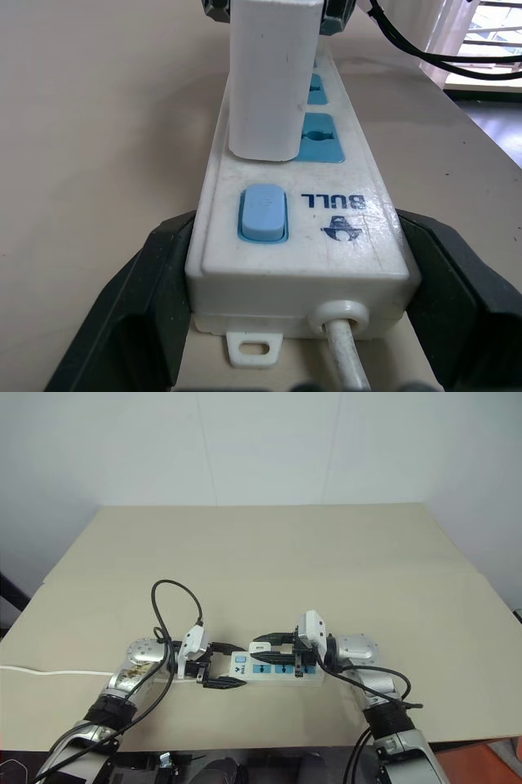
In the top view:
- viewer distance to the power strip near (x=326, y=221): 0.09 m
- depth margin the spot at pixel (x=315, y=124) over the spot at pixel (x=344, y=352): 0.04 m
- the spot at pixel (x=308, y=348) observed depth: 0.09 m
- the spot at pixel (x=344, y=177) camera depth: 0.10 m
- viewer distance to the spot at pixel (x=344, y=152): 0.11 m
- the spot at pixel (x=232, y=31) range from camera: 0.08 m
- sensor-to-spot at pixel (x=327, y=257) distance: 0.08 m
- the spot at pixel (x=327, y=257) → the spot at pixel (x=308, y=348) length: 0.03 m
